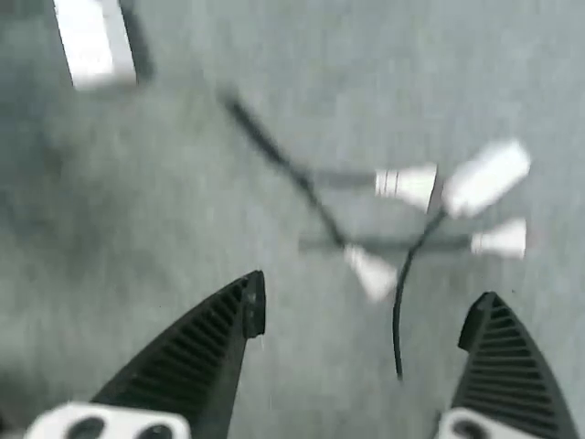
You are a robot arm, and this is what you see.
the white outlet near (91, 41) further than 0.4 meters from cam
no

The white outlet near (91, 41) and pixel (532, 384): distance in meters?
0.257 meters

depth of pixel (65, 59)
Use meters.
0.232 meters

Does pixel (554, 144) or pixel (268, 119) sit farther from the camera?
pixel (554, 144)

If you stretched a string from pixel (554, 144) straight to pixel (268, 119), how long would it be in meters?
0.207 meters

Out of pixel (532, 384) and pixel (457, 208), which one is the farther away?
pixel (457, 208)

